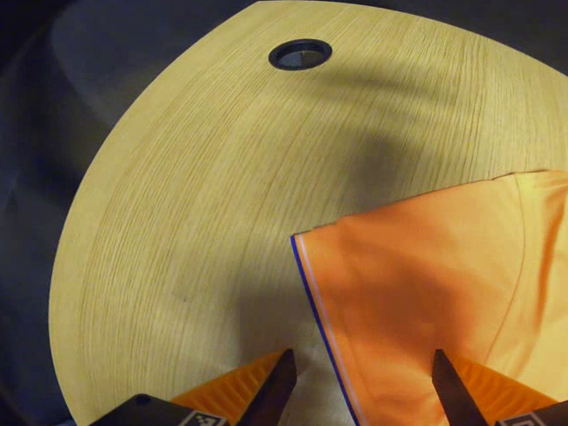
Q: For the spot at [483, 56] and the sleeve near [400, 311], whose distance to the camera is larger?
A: the spot at [483, 56]
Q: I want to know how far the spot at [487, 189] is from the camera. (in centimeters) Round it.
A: about 15 centimeters
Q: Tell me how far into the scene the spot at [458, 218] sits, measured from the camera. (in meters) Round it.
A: about 0.14 meters
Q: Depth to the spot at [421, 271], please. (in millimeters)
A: about 139 millimeters
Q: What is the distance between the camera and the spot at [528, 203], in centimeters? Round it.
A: about 13 centimeters
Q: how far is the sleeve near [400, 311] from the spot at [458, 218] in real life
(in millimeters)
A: about 74 millimeters
